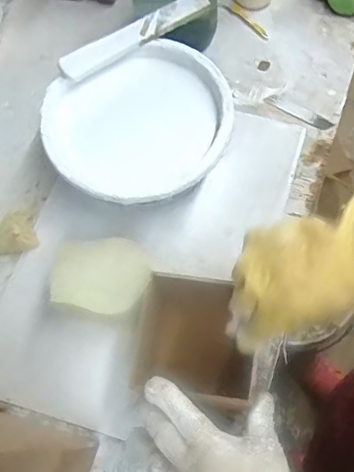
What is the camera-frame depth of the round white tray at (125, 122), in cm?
51.8
